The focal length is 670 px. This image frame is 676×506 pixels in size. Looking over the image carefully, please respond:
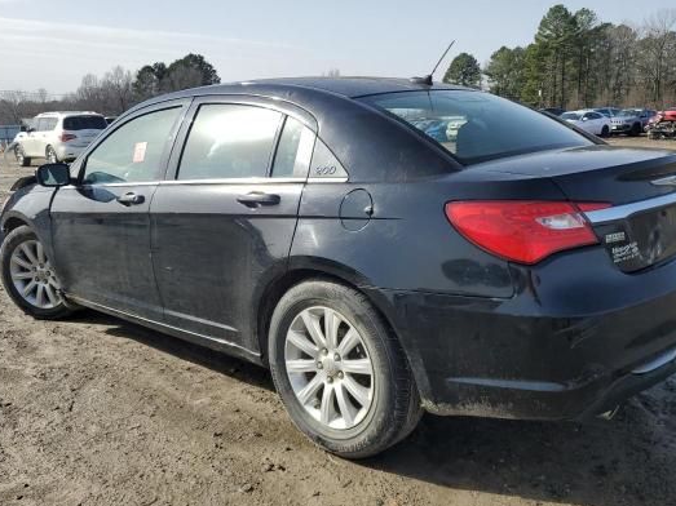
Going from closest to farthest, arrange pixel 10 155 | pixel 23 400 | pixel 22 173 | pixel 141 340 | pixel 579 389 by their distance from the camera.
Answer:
pixel 579 389, pixel 23 400, pixel 141 340, pixel 22 173, pixel 10 155

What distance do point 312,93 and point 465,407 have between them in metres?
1.62

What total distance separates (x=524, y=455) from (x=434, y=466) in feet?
1.34

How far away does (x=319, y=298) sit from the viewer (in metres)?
2.83

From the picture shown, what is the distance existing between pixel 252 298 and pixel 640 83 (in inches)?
2905

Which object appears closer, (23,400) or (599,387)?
(599,387)

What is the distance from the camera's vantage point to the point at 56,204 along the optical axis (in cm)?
450

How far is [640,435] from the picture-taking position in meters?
3.05

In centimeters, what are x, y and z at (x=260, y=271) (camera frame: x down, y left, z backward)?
(9, 36, -307)

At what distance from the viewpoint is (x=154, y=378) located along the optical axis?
3830 millimetres

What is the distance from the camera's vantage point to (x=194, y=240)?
3408 mm

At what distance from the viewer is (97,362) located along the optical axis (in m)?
4.10

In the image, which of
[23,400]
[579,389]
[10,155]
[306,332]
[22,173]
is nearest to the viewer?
[579,389]

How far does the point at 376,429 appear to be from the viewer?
8.95 ft

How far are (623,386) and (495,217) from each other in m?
0.77

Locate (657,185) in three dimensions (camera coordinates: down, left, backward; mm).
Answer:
(-273, -1281, -2679)

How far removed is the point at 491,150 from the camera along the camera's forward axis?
9.61 ft

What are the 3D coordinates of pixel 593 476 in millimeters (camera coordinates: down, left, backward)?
(918, -1048, -2749)

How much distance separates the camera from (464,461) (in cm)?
289

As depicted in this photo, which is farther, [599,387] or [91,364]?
[91,364]

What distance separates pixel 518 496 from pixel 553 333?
77cm

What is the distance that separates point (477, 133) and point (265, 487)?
1.80 metres
